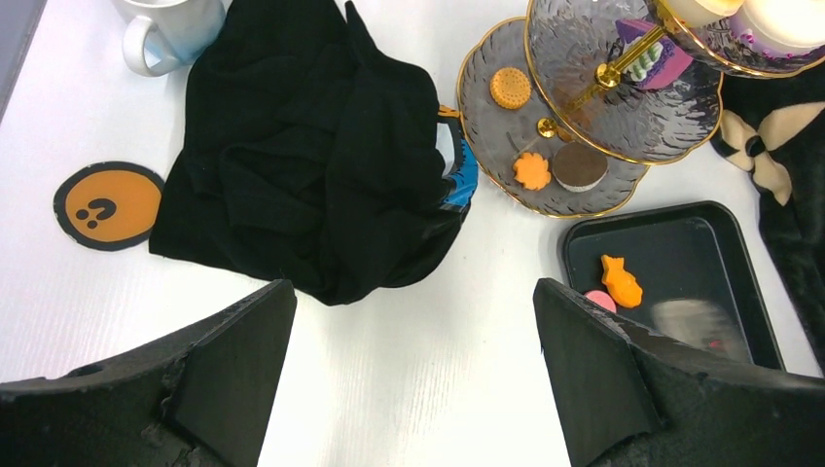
From the fingertips, the distance to the white mug comes to 352 mm.
The TCP must translate sideways to align with the round cookie at (511, 89), by 108 mm right.
The sideways correction needed to align the end effector with the black cloth at (304, 192) is 96 mm left.
The forward distance from the fingertips along the gripper's pointing direction to the round cookie at (511, 89) is 345 mm.
